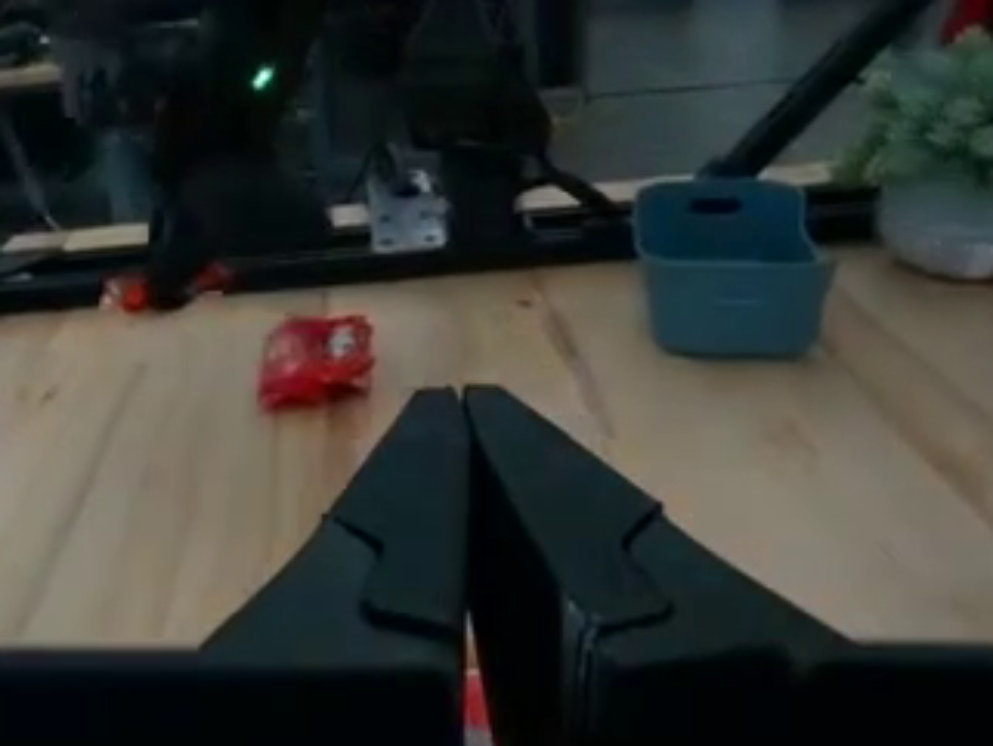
Am I right that the red candy near (317, 366) is wider than 2 inches? Return a boolean.
Answer:
True
Guess how far the red candy near (317, 366) is from the lens. Use inches.
Answer:
The z-distance from the camera to the red candy near (317, 366) is 22 inches.
